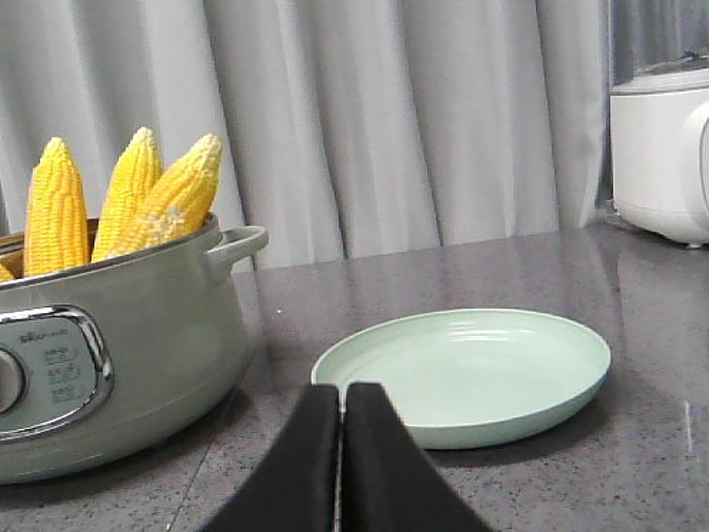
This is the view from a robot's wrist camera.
What's the camera depth reading for the pale green plate seen at (465, 371)? No need to be exact.
I'd estimate 51 cm.

By how much does the camera's distance to the surface at (5, 200) exceed its distance to the surface at (130, 319)? No need to be exact.
Something like 51 cm.

Next, the distance between the surface at (5, 200) and the pale green plate seen at (465, 371). No need to be exact.
Roughly 71 cm.

Given the surface at (176, 43) and the surface at (579, 498), return the one closer to the camera.
Should be the surface at (579, 498).

